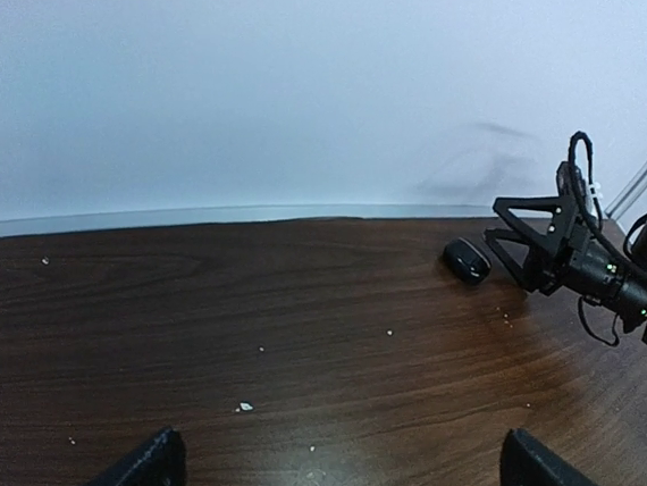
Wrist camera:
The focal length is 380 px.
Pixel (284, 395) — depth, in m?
0.261 metres.
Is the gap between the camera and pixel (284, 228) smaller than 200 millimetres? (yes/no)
No.
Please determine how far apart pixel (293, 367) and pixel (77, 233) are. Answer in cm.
22.9 centimetres.
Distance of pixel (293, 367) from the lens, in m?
0.278 metres.
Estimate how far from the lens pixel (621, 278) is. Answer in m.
0.289 metres.
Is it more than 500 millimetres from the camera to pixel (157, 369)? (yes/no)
No.
